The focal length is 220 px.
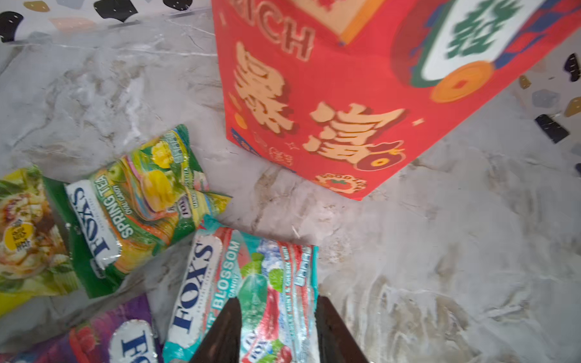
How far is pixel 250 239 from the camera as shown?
0.772 ft

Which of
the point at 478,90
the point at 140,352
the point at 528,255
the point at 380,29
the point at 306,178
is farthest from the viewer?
the point at 528,255

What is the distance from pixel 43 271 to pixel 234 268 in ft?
0.571

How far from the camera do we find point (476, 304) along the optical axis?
283mm

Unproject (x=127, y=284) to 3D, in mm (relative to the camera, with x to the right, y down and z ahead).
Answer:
(-181, 107, 227)

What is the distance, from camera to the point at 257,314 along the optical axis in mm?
204

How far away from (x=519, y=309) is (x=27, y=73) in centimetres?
73.0

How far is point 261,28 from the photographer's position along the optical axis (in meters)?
0.120

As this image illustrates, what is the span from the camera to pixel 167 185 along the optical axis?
251 millimetres

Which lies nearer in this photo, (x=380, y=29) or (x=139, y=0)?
(x=380, y=29)

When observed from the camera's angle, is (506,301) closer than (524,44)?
No

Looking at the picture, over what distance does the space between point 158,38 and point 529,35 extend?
1.426 feet

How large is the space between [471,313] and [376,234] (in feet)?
0.472

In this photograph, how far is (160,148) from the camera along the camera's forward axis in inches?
10.09

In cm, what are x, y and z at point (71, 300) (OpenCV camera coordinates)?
(-23.3, 11.8, 21.3)

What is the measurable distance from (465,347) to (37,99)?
62.3 cm

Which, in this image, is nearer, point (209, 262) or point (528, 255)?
point (209, 262)

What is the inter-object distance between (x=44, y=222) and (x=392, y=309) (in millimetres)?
387

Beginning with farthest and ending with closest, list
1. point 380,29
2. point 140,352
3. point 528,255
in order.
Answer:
point 528,255
point 140,352
point 380,29

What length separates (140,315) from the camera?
20.3 centimetres

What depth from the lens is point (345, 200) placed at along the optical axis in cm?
30.2

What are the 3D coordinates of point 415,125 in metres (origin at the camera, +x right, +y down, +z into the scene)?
(0.086, -0.035, 0.156)

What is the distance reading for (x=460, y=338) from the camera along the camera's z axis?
0.265 m
